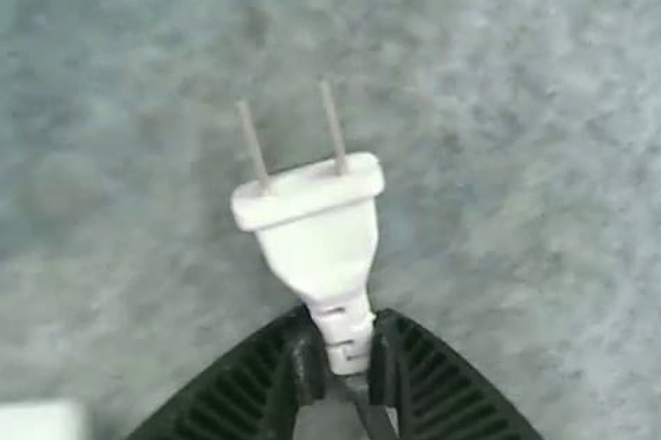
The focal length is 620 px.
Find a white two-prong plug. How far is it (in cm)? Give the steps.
Position in the image: (312, 222)
Opposite edges: (235, 221), (378, 233)
Apparent size = √((378 − 235)² + (233 − 221)²) = 144 px
True size ≈ 2.2 cm
Depth = focal length × true size / apparent size = 620 × 2.2 / 144 = 9.5 cm
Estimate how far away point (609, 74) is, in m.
0.123
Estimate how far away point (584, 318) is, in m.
0.140
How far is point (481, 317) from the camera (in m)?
0.131
